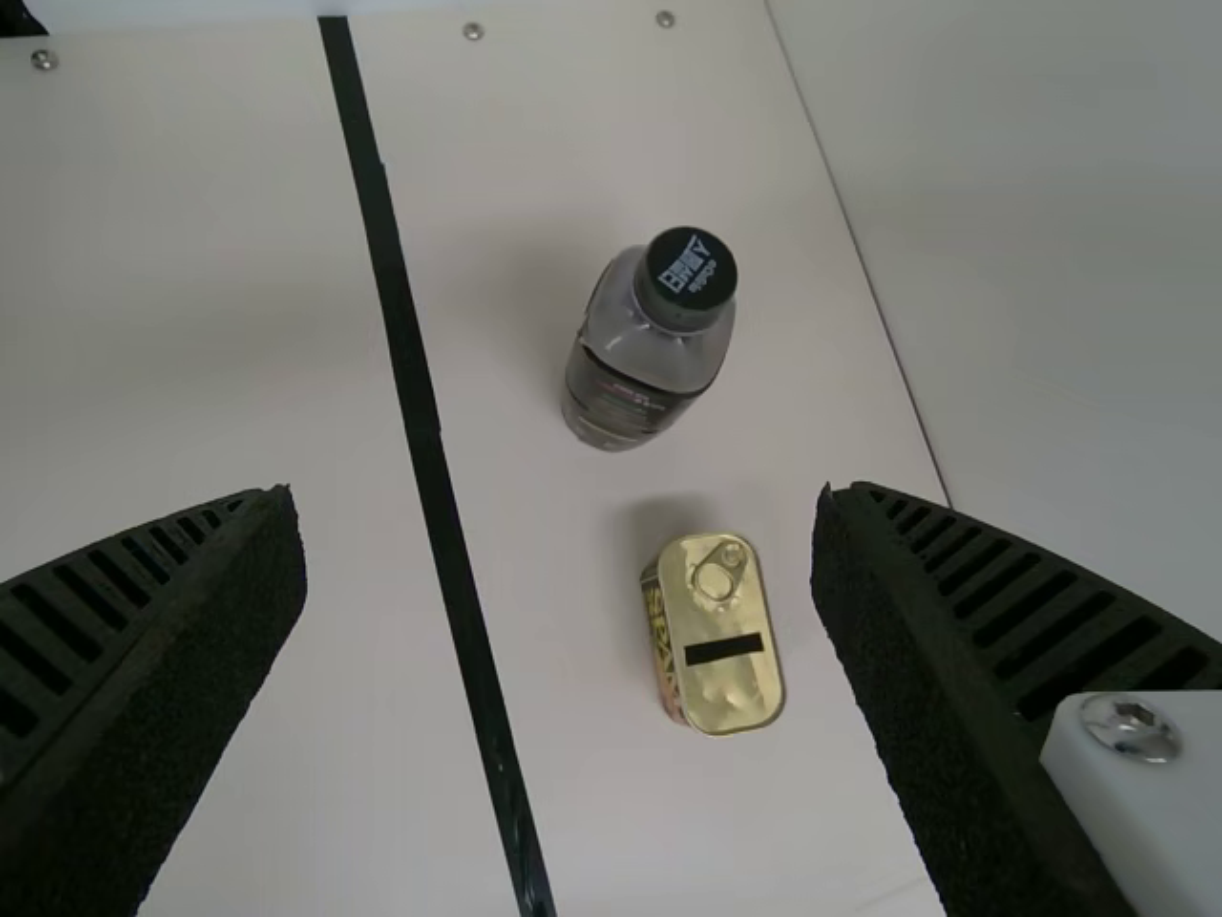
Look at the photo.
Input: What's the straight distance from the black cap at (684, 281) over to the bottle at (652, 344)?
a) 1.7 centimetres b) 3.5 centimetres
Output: b
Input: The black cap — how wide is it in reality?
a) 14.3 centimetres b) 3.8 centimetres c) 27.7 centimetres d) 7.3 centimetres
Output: b
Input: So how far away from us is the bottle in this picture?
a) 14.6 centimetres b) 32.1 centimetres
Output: b
